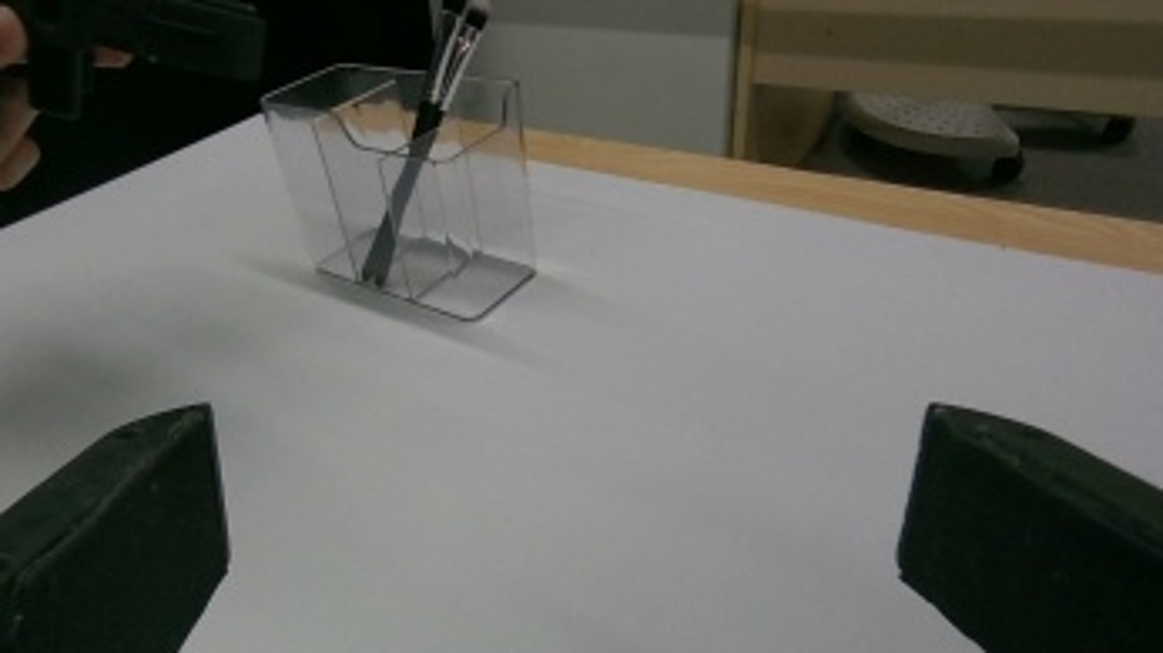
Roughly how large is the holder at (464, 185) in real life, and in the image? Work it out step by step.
Actual span ≈ 14.4 cm
Opposite edges: (379, 68), (465, 319)
Apparent span = √((465 - 379)² + (319 - 68)²) = 265 px
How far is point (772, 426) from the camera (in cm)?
28.5
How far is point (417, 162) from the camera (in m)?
0.317
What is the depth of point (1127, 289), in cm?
32.2
